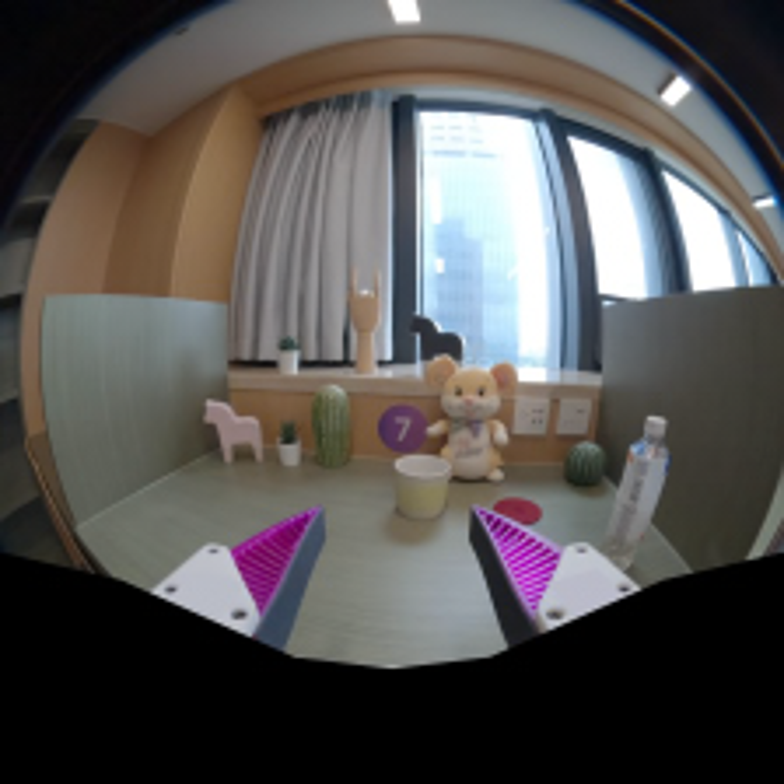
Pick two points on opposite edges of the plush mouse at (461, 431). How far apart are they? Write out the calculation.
Actual size ≈ 21.3 cm
Endpoints: (456, 473), (471, 369)
Size in the image = √((471 − 456)² + (473 − 369)²) = 105 px
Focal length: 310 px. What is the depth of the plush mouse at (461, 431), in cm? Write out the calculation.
Depth = focal length × actual size ÷ size in the image = 310 × 21.3 ÷ 105 = 62.9 cm
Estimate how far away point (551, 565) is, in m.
0.084
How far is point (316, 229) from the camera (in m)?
0.956
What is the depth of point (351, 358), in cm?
104.4
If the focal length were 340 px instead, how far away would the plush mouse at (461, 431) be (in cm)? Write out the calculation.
Depth = focal length × actual size ÷ size in the image = 340 × 21.3 ÷ 105 = 69.0 cm
